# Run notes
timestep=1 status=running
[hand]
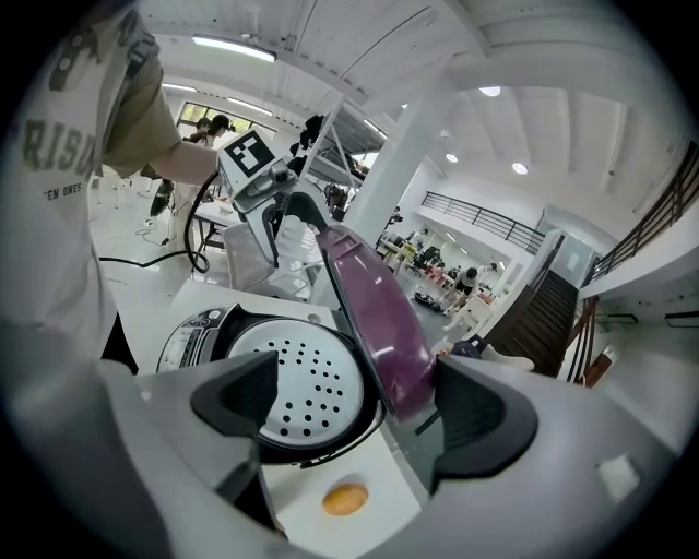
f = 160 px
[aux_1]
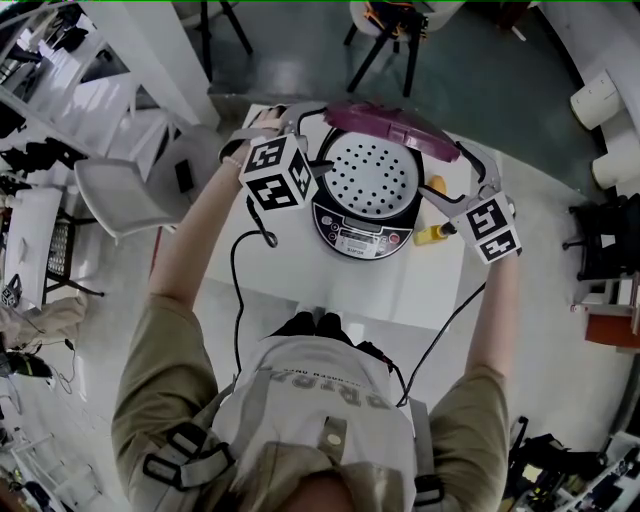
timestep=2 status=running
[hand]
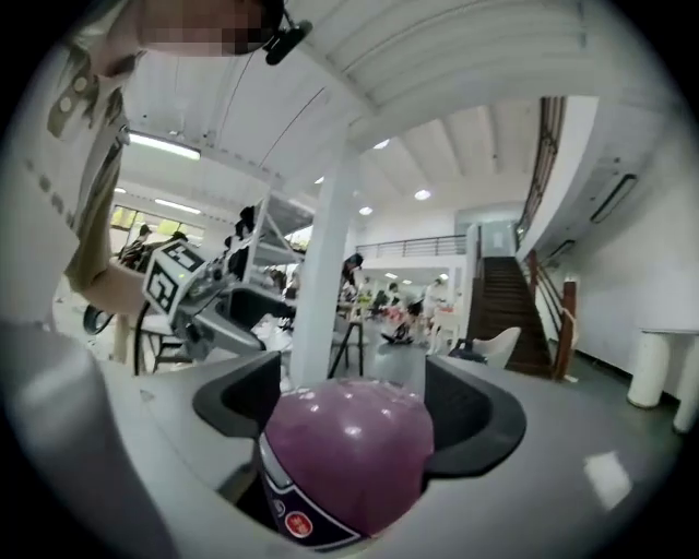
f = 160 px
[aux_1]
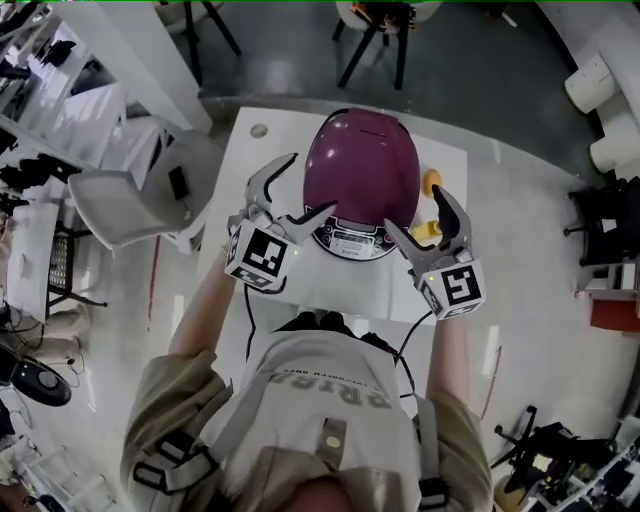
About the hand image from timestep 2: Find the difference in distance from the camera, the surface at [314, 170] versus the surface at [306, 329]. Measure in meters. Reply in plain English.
0.71 m, approximately.
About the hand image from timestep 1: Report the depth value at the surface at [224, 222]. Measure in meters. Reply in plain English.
1.26 m from the camera.
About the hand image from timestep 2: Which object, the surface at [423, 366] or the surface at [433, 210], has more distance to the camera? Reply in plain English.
It would be the surface at [433, 210].
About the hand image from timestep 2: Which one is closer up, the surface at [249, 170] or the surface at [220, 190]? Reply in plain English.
The surface at [249, 170] is in front.
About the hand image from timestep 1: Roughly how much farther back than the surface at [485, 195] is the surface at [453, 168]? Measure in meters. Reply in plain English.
Roughly 1.03 m farther from the camera.
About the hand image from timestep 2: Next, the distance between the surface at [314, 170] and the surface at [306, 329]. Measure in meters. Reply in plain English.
The distance is about 1.91 m.
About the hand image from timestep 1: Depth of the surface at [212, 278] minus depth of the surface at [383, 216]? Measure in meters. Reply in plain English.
My estimate is 0.23 m.
